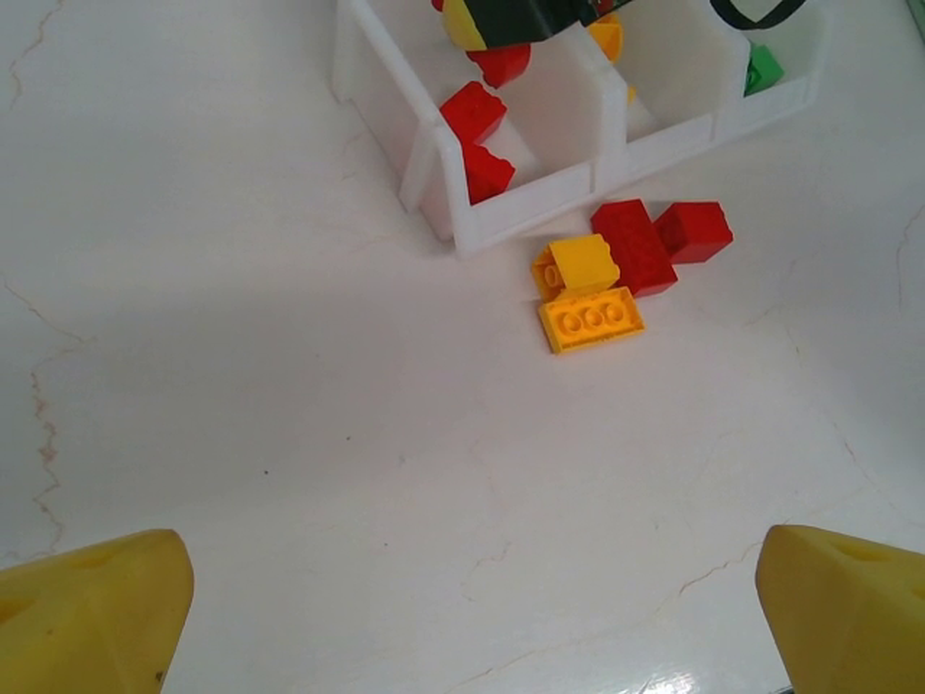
if the gripper stays where it is, does the yellow lego seen at column 583, row 321 have to go left to line up with it?
yes

In the camera's frame, what displacement brings the red lego seen at column 625, row 224 to where the yellow lego seen at column 583, row 321 is? Give left/right, up/down and forward/back. Give it in cm. Positive means right and up and forward.
(-3.3, -6.5, -2.2)

Horizontally in the image, which side of the gripper is the glossy studded yellow brick seen at column 573, row 268 on?
right

